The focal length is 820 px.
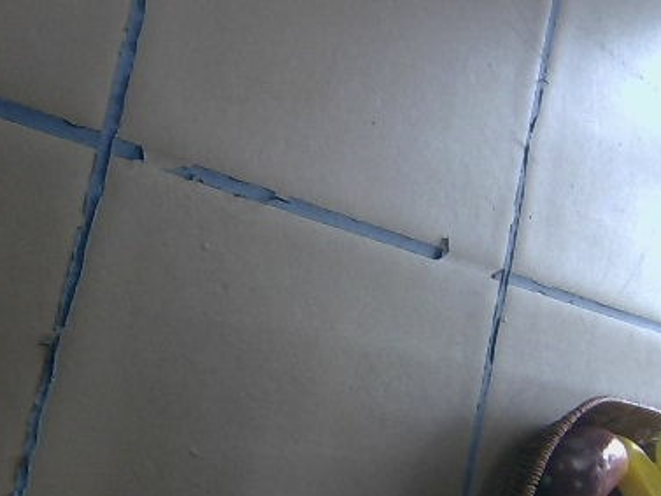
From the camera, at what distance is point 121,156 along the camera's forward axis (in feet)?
1.441

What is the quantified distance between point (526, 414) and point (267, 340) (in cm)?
31.8

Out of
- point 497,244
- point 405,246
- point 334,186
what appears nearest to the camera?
point 334,186

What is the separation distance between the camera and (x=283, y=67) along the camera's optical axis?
0.517 meters

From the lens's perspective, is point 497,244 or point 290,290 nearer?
point 290,290

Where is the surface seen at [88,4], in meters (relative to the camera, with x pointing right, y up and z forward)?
(-0.127, 0.129, 0.419)

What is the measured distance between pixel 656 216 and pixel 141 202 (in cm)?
63.8

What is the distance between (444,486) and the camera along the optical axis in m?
0.664

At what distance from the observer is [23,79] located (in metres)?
0.396

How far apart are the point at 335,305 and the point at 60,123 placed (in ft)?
0.767

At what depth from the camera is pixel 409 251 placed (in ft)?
2.022

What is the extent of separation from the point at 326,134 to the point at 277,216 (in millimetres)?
70

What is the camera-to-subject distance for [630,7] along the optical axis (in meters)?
0.832

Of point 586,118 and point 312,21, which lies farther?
point 586,118

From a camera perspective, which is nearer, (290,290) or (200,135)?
(200,135)

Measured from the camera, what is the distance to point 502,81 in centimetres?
68.6

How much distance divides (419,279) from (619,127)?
330 millimetres

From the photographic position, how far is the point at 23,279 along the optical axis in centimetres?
40.3

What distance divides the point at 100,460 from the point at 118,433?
17 millimetres

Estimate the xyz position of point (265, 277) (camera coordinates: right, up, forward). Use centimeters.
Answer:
(-4.1, -1.9, 51.8)

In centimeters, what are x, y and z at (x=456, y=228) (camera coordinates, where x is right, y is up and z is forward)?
(9.9, 1.5, 65.4)

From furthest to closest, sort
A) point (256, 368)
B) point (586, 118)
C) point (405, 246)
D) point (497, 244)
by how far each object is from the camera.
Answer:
1. point (586, 118)
2. point (497, 244)
3. point (405, 246)
4. point (256, 368)

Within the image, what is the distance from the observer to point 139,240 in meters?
0.450
